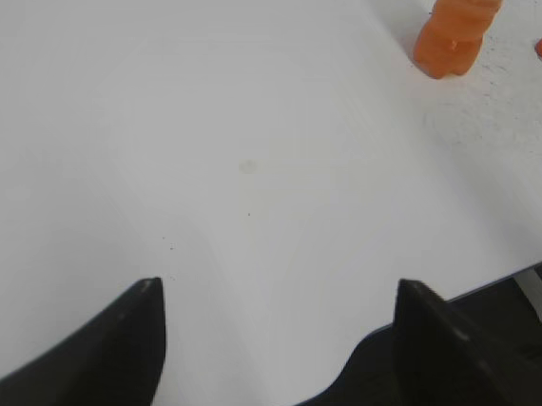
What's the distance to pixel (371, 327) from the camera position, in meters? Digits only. 0.338
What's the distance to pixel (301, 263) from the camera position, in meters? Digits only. 0.359
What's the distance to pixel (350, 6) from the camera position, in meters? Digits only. 0.517
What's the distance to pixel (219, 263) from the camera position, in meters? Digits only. 0.351
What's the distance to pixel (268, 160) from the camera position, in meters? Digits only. 0.405
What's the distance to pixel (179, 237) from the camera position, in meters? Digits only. 0.359
